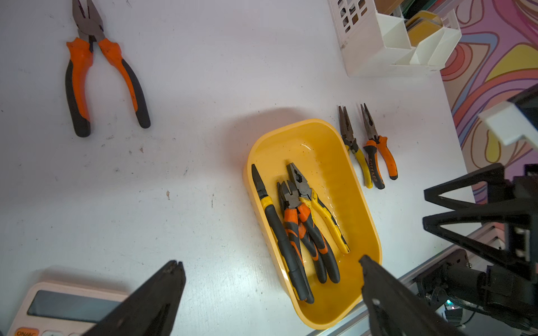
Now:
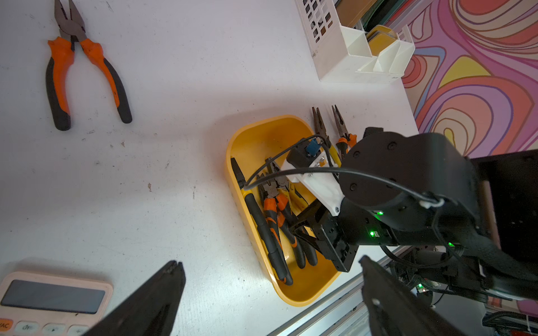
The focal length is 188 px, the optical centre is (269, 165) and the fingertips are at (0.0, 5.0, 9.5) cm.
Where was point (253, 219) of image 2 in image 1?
[273, 233]
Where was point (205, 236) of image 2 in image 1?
[223, 246]
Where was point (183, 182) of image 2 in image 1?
[202, 190]
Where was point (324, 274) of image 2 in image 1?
[347, 295]
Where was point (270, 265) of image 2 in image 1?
[291, 284]
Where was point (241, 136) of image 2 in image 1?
[264, 142]
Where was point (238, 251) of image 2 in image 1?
[256, 262]
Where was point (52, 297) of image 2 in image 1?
[76, 308]
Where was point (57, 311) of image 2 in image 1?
[80, 321]
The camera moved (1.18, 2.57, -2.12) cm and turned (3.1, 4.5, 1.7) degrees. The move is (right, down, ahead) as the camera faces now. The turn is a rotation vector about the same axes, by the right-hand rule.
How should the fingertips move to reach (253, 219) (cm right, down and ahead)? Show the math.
Same point in image 1: (273, 233)
Lens distortion: small
With the camera's turn undone = (273, 233) rotated by (-3.1, -4.5, -1.7) degrees = (260, 245)
Disparity in y = 245 - 219 = 26 px
Pixels from centre = 245 - 165 = 80 px
Depth = (focal length · move down - pixels from centre · move ahead) / disparity = (188 · 2.57 - 80 · (-2.12)) / 26 = (483.16 - (-169.6)) / 26 = 652.76 / 26 = 25.1 cm
Right of the camera ≈ -2.1 cm
Down from the camera ≈ 6.8 cm
From the fingertips = (right, down, depth) - fingertips = (-2.1, 6.8, 25.1) - (0.0, 5.0, 9.5) = (-2.1, 1.8, 15.6) cm
Between the fingers? no
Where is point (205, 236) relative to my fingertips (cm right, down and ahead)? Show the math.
Same point in image 1: (223, 246)
Lens distortion: small
With the camera's turn undone = (223, 246) rotated by (-3.1, -4.5, -1.7) degrees = (208, 262)
Disparity in y = 262 - 236 = 26 px
Pixels from centre = 262 - 165 = 97 px
Depth = (focal length · move down - pixels from centre · move ahead) / disparity = (188 · 2.57 - 97 · (-2.12)) / 26 = (483.16 - (-205.64)) / 26 = 688.8 / 26 = 26.5 cm
Right of the camera ≈ -9.0 cm
Down from the camera ≈ 9.4 cm
From the fingertips = (right, down, depth) - fingertips = (-9.0, 9.4, 26.5) - (0.0, 5.0, 9.5) = (-9.0, 4.4, 17.0) cm
Between the fingers? no
